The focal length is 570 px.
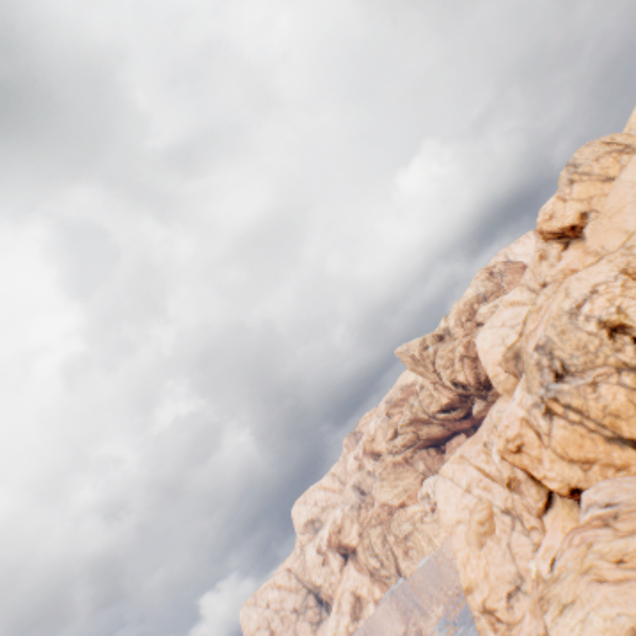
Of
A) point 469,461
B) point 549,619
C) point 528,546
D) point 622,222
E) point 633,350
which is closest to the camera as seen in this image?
point 549,619

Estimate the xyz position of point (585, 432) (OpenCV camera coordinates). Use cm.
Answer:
(2266, 907, 5096)

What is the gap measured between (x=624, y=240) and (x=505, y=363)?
21.1 meters

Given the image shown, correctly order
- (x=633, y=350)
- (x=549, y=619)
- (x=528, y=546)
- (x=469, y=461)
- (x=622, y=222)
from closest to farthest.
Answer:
(x=549, y=619), (x=633, y=350), (x=622, y=222), (x=528, y=546), (x=469, y=461)

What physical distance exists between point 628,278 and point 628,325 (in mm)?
4310

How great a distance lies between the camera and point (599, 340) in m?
49.3

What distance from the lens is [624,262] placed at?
5155 centimetres

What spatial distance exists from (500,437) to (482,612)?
28.8 m

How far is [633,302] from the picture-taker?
49.0 meters

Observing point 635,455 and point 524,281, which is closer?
point 635,455

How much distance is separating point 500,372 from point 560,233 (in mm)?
19485

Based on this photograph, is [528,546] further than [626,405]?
Yes

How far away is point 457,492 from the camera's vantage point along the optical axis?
80031mm

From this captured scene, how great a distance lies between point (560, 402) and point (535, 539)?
18.4 m

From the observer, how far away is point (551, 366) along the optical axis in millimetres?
53181

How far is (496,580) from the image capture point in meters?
75.2

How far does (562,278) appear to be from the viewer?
215ft

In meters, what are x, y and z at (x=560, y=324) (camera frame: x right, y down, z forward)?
(21.57, 0.04, 51.82)

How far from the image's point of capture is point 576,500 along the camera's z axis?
5464 cm

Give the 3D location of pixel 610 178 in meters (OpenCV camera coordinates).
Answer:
(35.07, -17.13, 67.46)

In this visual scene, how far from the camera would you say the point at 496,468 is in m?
66.2

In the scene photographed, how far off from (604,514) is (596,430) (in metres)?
17.1

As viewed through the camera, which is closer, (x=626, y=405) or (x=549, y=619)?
(x=549, y=619)
